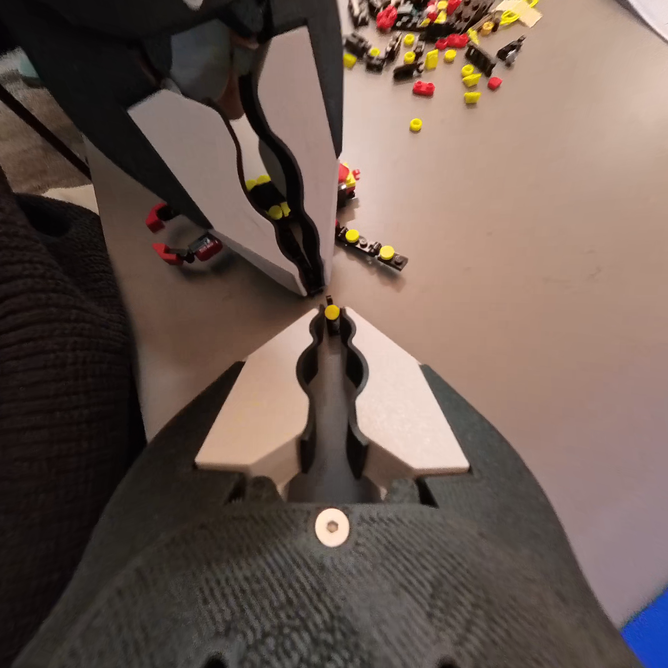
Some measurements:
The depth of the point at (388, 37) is 23 cm.
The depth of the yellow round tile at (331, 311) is 15 cm.
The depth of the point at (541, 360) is 15 cm.
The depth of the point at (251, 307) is 17 cm.
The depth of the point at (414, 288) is 17 cm.
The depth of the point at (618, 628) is 12 cm.
